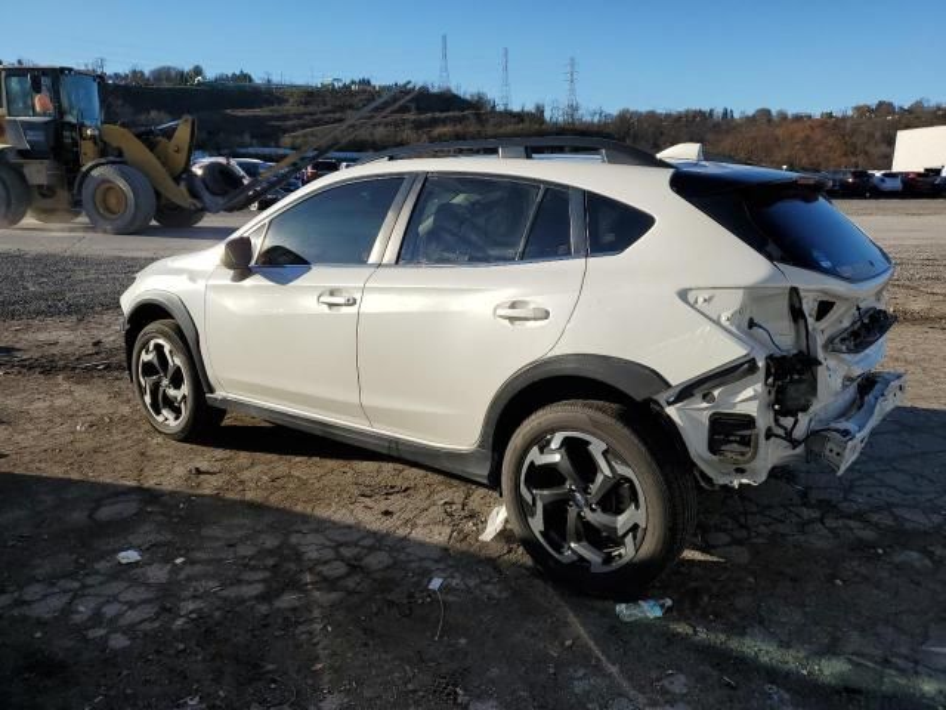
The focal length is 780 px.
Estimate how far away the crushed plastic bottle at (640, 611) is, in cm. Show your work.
Endpoints: (615, 612), (671, 607)
True span ≈ 22.4 cm
Span in pixels = √((671 - 615)² + (612 - 607)²) = 56 px
Distance = focal length · true span / span in pixels = 780 · 22.4 / 56 = 312.0 cm
